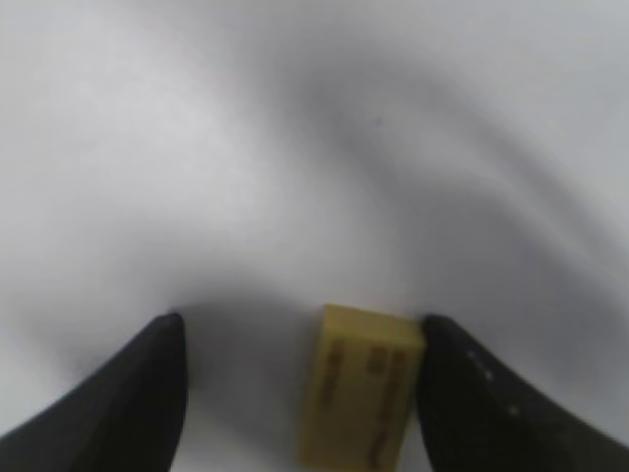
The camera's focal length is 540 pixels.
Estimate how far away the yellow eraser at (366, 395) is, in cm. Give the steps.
True span ≈ 2.2 cm
Endpoints: (307, 382), (412, 405)
Apparent span = sqrt((412 - 307)^2 + (405 - 382)^2) = 107 px
Distance = focal length * true span / apparent span = 540 * 2.2 / 107 = 11.1 cm
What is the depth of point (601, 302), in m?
0.117
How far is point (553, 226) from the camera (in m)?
0.114
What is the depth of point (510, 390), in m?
0.086
